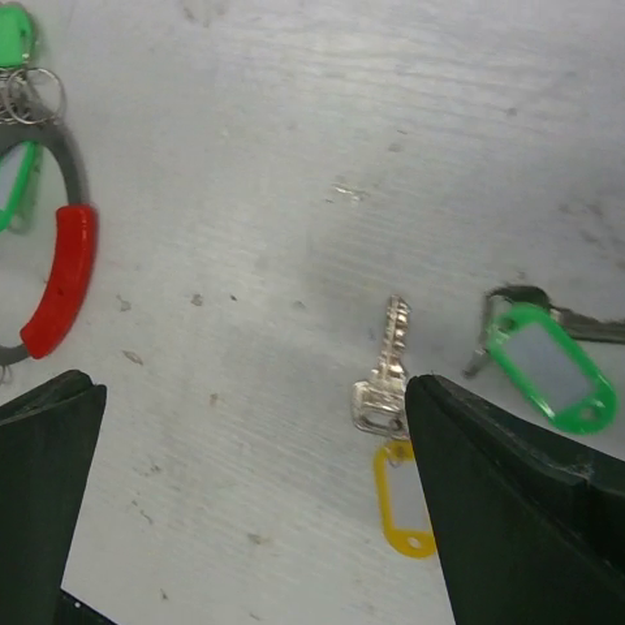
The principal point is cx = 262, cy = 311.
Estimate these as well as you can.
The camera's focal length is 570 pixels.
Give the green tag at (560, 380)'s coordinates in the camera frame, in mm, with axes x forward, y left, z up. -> (178, -94, -22)
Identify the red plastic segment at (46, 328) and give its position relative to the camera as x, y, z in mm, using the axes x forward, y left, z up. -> (260, 100, -8)
